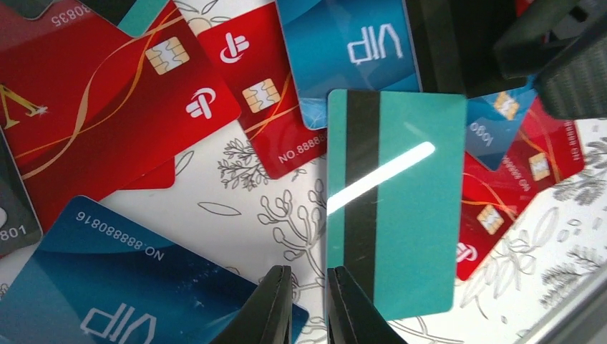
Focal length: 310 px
The gripper, to aim squarely at the blue logo card at [498, 110], must move in the image up.
The arm brings its fingertips to the blue VIP card at [346, 35] by translating the gripper 0.5 inches to the right, 2.7 inches up and 1.8 inches forward.
To center on the blue logo card at [498, 110], the arm must translate right.
In the gripper's frame, the red card at [243, 43] sits relative to its pointing line, up or down, at 2.6 inches up.
